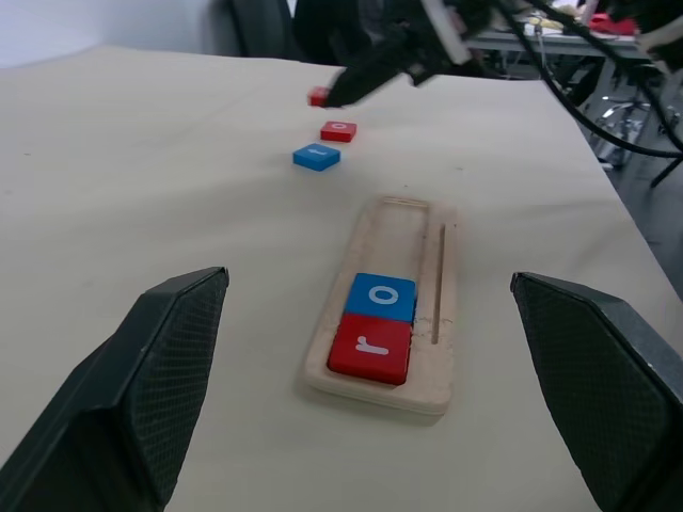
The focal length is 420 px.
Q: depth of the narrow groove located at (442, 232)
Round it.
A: Estimated at 11 in.
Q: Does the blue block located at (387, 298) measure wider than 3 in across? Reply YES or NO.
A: NO
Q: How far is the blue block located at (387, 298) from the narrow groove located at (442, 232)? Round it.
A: They're about 4 in apart.
